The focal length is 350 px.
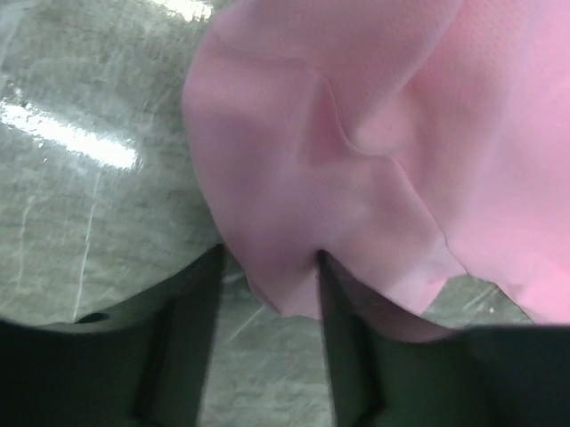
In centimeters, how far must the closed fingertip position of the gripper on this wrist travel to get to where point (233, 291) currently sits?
3.3

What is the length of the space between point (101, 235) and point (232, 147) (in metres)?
0.067

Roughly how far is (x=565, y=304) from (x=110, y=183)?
25.2 cm

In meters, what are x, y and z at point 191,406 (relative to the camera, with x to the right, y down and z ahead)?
(-0.027, 0.057, 0.102)

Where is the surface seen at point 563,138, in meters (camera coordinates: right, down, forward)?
(0.128, -0.036, 0.158)

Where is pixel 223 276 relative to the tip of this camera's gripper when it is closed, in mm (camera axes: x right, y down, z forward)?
(-22, 11, 15)

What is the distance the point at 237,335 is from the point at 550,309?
0.181 m

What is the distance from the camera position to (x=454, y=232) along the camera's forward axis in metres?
0.155

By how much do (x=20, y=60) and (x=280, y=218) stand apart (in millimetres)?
103

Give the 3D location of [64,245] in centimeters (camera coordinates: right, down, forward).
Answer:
(-9.0, 1.2, 14.1)

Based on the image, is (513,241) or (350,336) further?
(513,241)

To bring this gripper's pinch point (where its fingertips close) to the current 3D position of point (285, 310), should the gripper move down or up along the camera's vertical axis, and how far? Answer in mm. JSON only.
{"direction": "down", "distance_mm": 26}

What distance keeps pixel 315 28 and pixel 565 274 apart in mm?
190

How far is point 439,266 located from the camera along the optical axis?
16.6 cm

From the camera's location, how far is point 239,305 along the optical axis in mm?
173

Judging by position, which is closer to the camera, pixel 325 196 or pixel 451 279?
pixel 325 196

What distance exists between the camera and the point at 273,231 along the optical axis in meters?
0.140

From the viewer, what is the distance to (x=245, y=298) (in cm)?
17.2

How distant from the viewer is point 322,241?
0.146 m

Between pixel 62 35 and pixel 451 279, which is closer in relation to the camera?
pixel 62 35

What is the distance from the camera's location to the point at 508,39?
12.5 centimetres

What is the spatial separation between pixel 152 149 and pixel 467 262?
15.0cm

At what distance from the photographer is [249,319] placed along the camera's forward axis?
17.8cm

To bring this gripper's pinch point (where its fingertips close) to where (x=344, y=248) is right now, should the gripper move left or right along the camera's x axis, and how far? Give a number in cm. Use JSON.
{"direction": "right", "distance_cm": 3.2}

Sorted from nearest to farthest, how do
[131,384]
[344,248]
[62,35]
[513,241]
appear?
[131,384] → [62,35] → [344,248] → [513,241]

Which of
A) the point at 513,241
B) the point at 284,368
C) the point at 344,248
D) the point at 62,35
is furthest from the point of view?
the point at 284,368

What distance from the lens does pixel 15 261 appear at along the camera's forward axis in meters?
0.139
